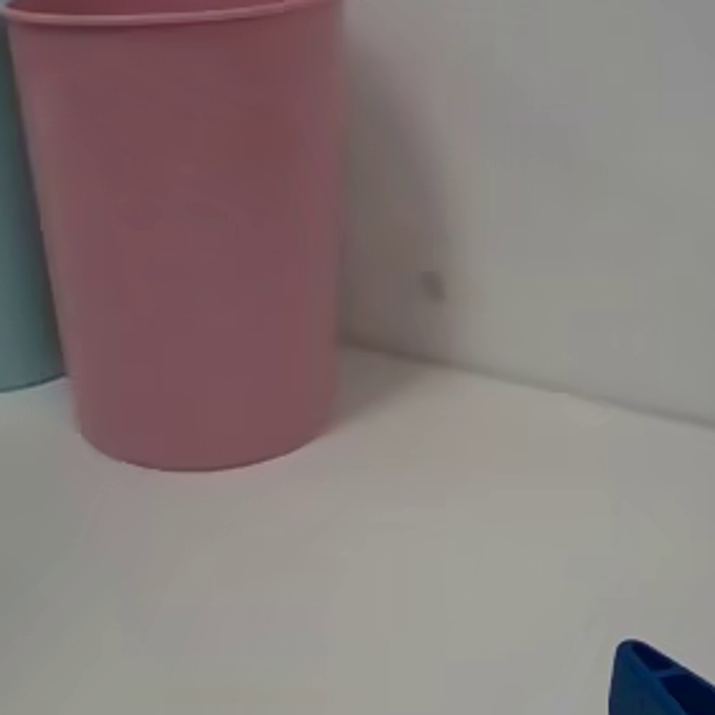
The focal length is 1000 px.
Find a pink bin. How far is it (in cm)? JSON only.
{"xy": [186, 176], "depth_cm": 43.3}
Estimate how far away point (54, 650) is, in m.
0.399
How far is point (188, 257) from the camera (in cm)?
45.3
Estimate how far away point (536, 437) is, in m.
0.523
